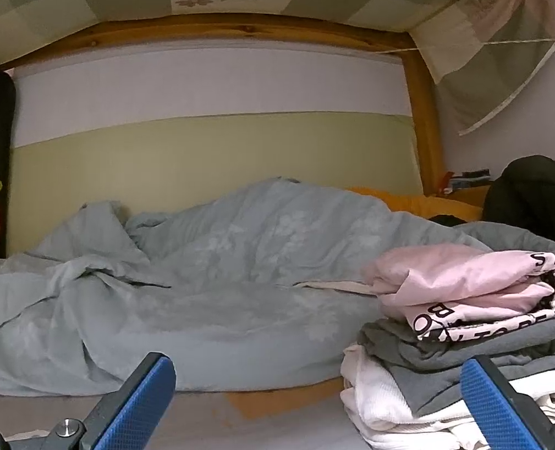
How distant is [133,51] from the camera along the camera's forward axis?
37.22 inches

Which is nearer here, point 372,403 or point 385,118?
point 372,403

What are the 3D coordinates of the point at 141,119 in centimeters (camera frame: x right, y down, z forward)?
(-42.7, -33.2, 95.5)

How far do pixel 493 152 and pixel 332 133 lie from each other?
53.8cm

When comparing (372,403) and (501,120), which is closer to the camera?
(372,403)

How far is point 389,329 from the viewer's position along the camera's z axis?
268 millimetres

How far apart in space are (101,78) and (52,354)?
88.5cm

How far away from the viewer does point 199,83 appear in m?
1.005

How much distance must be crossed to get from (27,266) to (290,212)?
599mm

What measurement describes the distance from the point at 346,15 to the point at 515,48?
55.3cm

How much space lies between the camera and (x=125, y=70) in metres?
0.940

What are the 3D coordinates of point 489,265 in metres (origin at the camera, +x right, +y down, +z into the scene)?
(0.151, 0.026, 0.207)

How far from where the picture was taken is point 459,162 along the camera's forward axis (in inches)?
40.92

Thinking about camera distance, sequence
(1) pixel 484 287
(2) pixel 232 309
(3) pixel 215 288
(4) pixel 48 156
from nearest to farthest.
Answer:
1. (1) pixel 484 287
2. (2) pixel 232 309
3. (3) pixel 215 288
4. (4) pixel 48 156

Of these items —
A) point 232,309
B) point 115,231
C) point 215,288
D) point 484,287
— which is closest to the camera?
point 484,287

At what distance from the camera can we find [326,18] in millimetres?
991

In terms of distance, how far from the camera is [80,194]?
2.928 feet

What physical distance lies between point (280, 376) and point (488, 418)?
321 mm

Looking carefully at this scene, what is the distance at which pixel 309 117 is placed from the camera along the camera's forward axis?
3.578ft

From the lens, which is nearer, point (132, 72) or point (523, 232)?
point (523, 232)

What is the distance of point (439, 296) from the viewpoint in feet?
0.663

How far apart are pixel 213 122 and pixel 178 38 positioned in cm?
33.1

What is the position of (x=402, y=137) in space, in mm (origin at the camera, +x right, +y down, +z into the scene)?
(459, -337, 1178)
